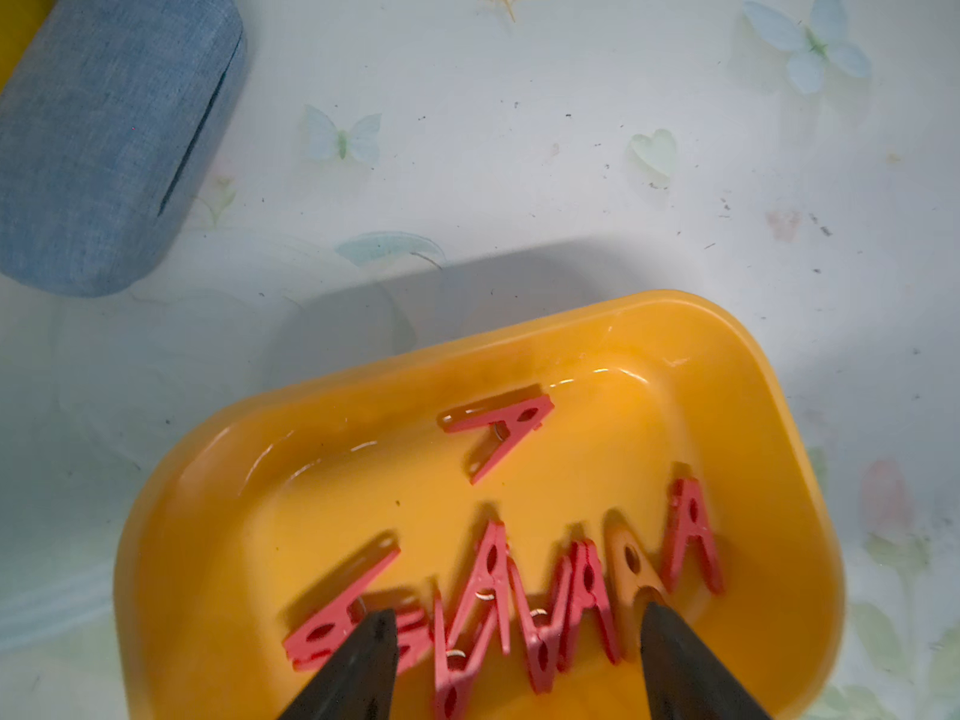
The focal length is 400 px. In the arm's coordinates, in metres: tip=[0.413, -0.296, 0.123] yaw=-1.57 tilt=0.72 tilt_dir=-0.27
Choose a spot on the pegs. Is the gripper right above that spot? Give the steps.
Pegs: at (492, 560)
Where the gripper would land: (470, 542)
Offset right in the picture ≈ 0.011 m
Offset up in the picture ≈ -0.007 m
Picture right, in the arm's axes = (cos(yaw), sin(yaw)) = (cos(-1.57), sin(-1.57)) = (0.001, -1.000)
Picture up, in the arm's axes = (-sin(yaw), cos(yaw)) = (1.000, 0.001)
Move = offset right × picture right + offset up × picture up = 0.011 × (0.001, -1.000) + (-0.007) × (1.000, 0.001) = (-0.007, -0.011) m
Target = tip + move = (0.413, -0.296) + (-0.007, -0.011) = (0.406, -0.307) m
Length of the move = √((-0.007)² + (-0.011)²) = 0.013 m
Lined up (within 0.02 m)? 0.013 < 0.02, so yes
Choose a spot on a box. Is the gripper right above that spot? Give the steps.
Box: at (765, 385)
Where the gripper would land: (470, 542)
Offset right in the picture ≈ 0.114 m
Offset up in the picture ≈ 0.063 m
Picture right, in the arm's axes = (cos(yaw), sin(yaw)) = (cos(-1.57), sin(-1.57)) = (0.001, -1.000)
Picture up, in the arm's axes = (-sin(yaw), cos(yaw)) = (1.000, 0.001)
Move = offset right × picture right + offset up × picture up = 0.114 × (0.001, -1.000) + 0.063 × (1.000, 0.001) = (0.063, -0.114) m
Target = tip + move = (0.413, -0.296) + (0.063, -0.114) = (0.476, -0.410) m
Length of the move = √(0.063² + (-0.114)²) = 0.130 m
Lined up (within 0.02 m)? 0.130 ≥ 0.02, so no
